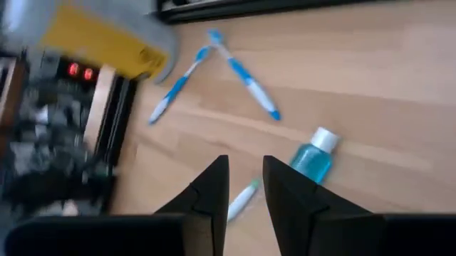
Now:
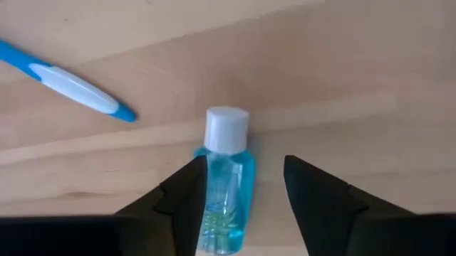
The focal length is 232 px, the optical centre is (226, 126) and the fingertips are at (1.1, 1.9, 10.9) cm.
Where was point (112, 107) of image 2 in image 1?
[272, 110]
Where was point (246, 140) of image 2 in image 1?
[331, 152]
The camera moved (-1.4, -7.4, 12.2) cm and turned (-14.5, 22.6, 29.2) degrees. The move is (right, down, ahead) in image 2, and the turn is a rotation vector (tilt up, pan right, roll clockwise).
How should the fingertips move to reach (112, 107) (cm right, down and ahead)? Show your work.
Same point in image 1: (272, 110)
Lens distortion: small
Corrected for the turn = (272, 110) rotated by (14.5, -22.6, -29.2) degrees = (152, 52)
Disparity in y = 52 - 107 = -55 px
Pixels from centre = 52 - 126 = -74 px
Depth = (focal length * move down - pixels from centre * move ahead) / disparity = (232 * (-7.4) - (-74) * 12.2) / (-55) = (-1716.8 - (-902.8)) / (-55) = -814 / (-55) = 14.8 cm
Right of the camera = (x - centre x) * depth / focal length = (112 - 226) * 14.8 / 232 = -7.3 cm
Down from the camera = (y - centre y) * depth / focal length = (107 - 126) * 14.8 / 232 = -1.2 cm
From the fingertips = (right, down, depth) - fingertips = (-7.3, -1.2, 14.8) - (1.1, 1.9, 10.9) = (-8.4, -3.1, 3.9) cm
If I closed now, would that point be between the fingertips? no
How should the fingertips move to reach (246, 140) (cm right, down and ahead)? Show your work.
Same point in image 1: (331, 152)
Lens distortion: small
Corrected for the turn = (331, 152) rotated by (14.5, -22.6, -29.2) degrees = (223, 66)
Disparity in y = 66 - 140 = -74 px
Pixels from centre = 66 - 126 = -60 px
Depth = (focal length * move down - pixels from centre * move ahead) / disparity = (232 * (-7.4) - (-60) * 12.2) / (-74) = (-1716.8 - (-732)) / (-74) = -984.8 / (-74) = 13.3 cm
Right of the camera = (x - centre x) * depth / focal length = (246 - 226) * 13.3 / 232 = 1.1 cm
Down from the camera = (y - centre y) * depth / focal length = (140 - 126) * 13.3 / 232 = 0.8 cm
From the fingertips = (right, down, depth) - fingertips = (1.1, 0.8, 13.3) - (1.1, 1.9, 10.9) = (0.0, -1.1, 2.4) cm
If I closed now, would that point be between the fingertips? no
